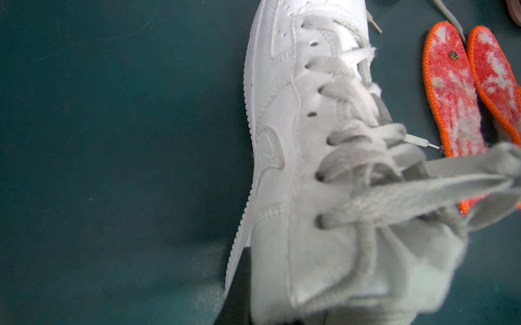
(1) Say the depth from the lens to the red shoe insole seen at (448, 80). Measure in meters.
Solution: Approximately 0.219 meters.
